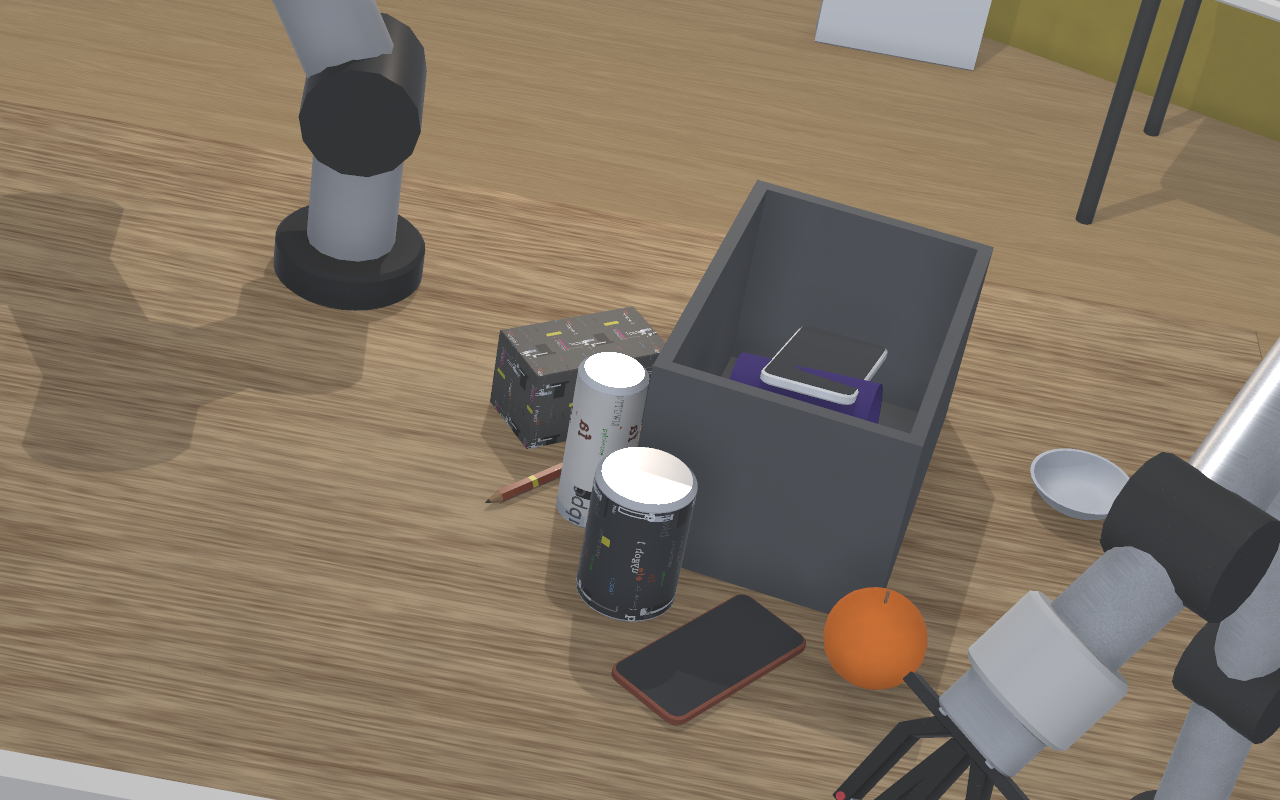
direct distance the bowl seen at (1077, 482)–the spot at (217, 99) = 6.7 feet
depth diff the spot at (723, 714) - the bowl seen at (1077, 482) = -0.9 feet
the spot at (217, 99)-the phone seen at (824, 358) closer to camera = the phone seen at (824, 358)
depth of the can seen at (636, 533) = 5.3 feet
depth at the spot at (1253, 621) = 4.6 feet
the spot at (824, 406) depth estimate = 5.7 feet
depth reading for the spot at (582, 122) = 12.2 feet
